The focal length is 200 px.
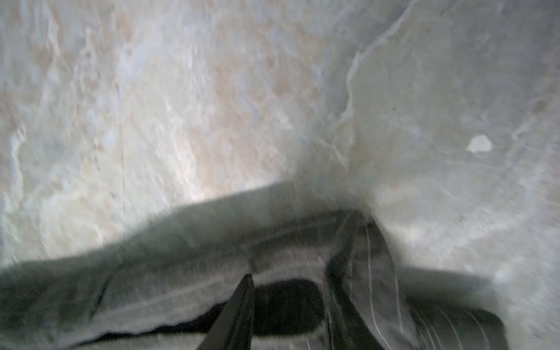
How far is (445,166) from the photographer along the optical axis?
0.09m

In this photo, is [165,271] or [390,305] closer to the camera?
[390,305]

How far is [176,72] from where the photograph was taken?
0.10 meters

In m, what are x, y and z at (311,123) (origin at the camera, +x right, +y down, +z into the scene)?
(0.012, -0.021, 0.091)

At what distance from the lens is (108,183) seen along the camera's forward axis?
130 mm

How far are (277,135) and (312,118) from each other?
1.8cm

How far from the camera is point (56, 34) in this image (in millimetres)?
102

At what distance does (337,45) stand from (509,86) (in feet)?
0.21

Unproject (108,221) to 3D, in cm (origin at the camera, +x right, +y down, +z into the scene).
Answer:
(-13.0, 3.4, 14.3)

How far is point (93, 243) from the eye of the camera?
0.506 feet

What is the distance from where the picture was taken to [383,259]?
9.2 centimetres

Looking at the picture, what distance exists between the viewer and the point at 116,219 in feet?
0.46

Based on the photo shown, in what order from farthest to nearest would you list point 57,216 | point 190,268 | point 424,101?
1. point 57,216
2. point 190,268
3. point 424,101

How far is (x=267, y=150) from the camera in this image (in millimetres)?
100

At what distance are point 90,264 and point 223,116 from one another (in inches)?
7.03

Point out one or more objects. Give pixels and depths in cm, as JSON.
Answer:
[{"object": "shirt", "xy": [288, 251], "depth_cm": 9.8}]

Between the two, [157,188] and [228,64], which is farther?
[157,188]

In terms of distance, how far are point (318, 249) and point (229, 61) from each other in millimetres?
91
